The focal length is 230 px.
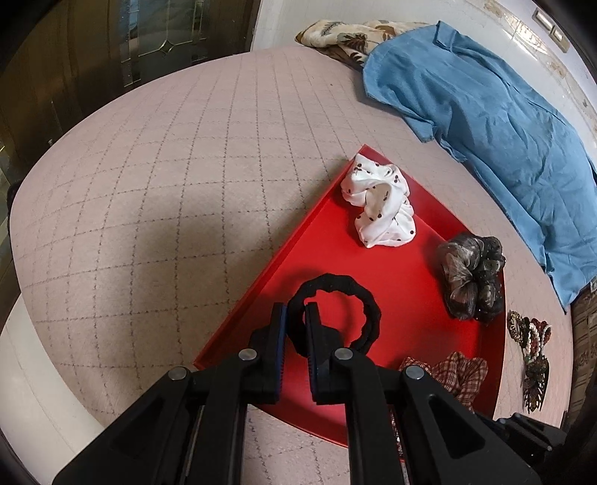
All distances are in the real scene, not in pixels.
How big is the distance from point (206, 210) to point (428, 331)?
0.21 m

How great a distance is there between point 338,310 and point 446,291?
12.0 cm

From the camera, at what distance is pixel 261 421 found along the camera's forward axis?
10.9 centimetres

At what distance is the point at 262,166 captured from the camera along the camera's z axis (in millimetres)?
207

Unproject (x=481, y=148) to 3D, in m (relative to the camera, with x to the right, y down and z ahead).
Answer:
(0.422, -0.231, 0.355)

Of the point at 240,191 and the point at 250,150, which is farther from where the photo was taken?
the point at 250,150

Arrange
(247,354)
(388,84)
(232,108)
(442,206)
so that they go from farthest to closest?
(388,84), (232,108), (442,206), (247,354)

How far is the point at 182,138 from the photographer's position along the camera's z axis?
203 mm

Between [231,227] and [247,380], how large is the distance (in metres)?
0.12

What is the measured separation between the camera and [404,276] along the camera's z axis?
7.22 inches

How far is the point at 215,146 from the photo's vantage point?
0.678ft

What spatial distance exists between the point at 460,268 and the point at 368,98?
15.42 inches

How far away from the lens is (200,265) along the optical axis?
145mm

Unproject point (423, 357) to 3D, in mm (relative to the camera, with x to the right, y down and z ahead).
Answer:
(104, 88, 152)

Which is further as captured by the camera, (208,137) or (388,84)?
(388,84)

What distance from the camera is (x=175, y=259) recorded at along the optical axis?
142mm

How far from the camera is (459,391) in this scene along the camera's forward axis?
0.11 meters
